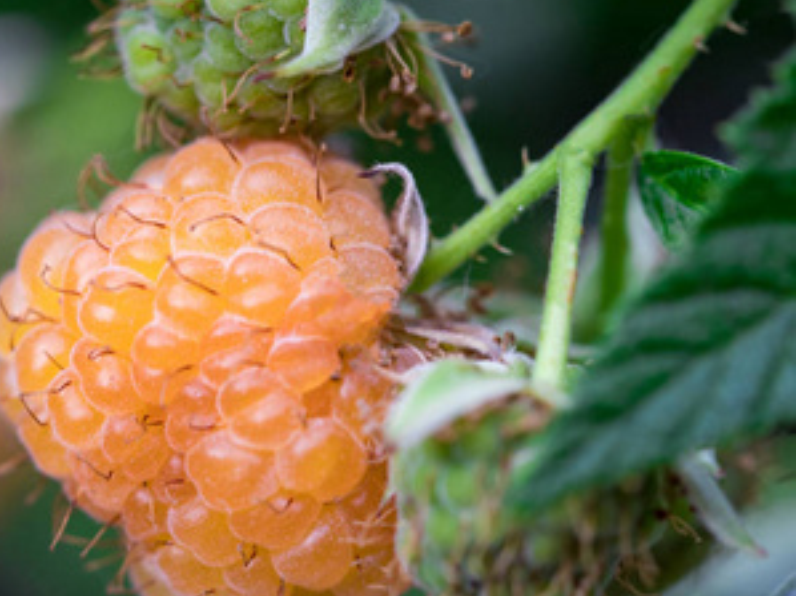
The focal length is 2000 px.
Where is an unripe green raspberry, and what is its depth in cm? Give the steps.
Location: (512, 541)
Opposite edges: (395, 480), (648, 560)
Apparent size = √((648 - 395)² + (560 - 480)²) = 265 px
True size ≈ 1.0 cm
Distance from the camera = focal length × true size / apparent size = 2000 × 1.0 / 265 = 7.5 cm
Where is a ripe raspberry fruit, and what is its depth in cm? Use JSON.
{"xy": [219, 379], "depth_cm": 8.6}
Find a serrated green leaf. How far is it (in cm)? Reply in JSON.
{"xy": [680, 192], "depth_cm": 8.8}
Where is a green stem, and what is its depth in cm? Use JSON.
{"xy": [563, 267], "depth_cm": 8.1}
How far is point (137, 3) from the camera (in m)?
0.094
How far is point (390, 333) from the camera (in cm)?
8.9
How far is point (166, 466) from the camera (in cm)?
8.9
